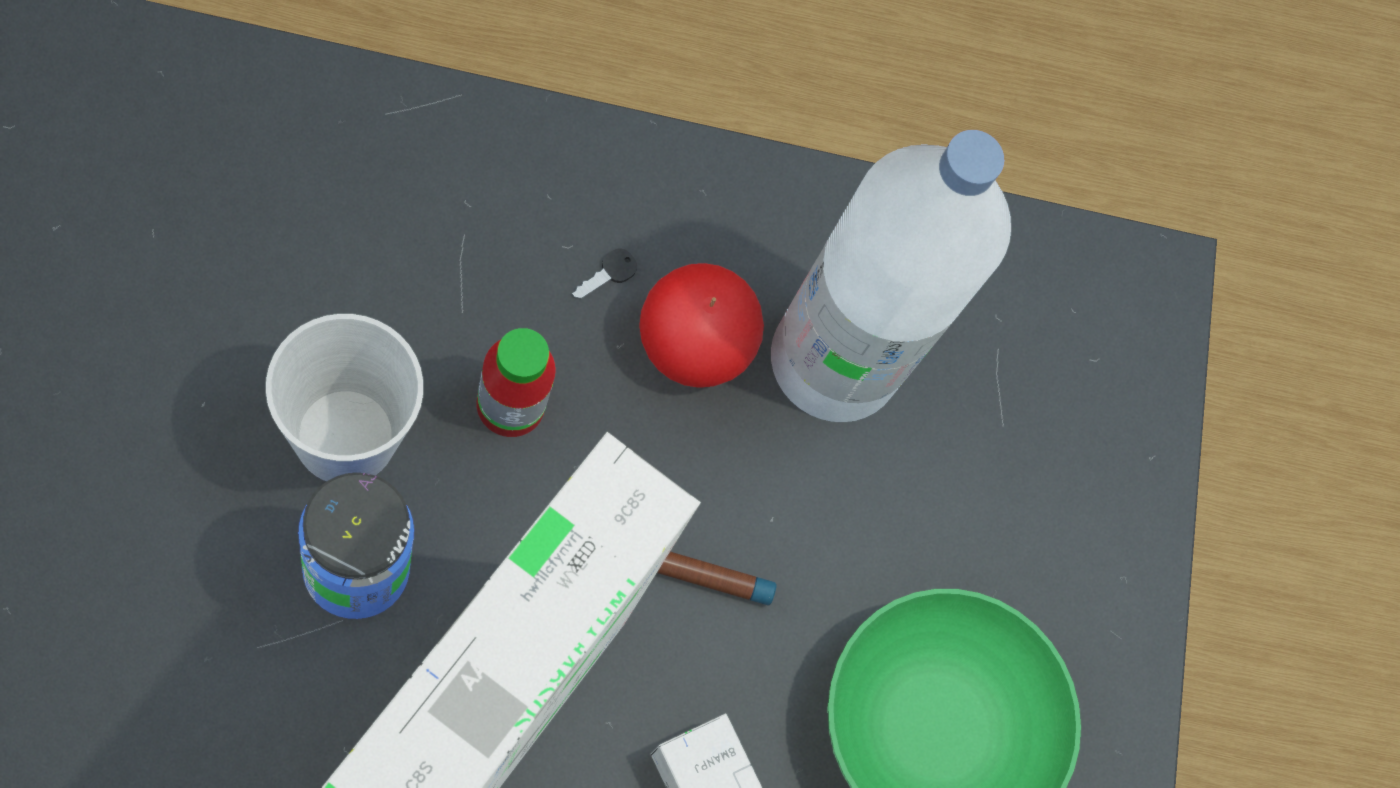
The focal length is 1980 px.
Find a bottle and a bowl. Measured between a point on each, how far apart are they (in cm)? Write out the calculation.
Bottle: at (893, 276), depth: about 106.6 cm
Bowl: at (952, 698), depth: about 123.5 cm
Gap across the image: about 25.9 cm
Depth gap = 123.5 - 106.6 = 16.9 cm
Distance = sqrt(gap across the image^2 + depth gap^2) = sqrt(25.9^2 + 16.9^2) = 30.9 cm
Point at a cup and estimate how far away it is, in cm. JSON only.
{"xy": [344, 393], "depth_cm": 123.2}
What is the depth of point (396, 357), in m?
1.168
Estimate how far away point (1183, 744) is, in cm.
204.9
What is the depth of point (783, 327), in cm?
125.5
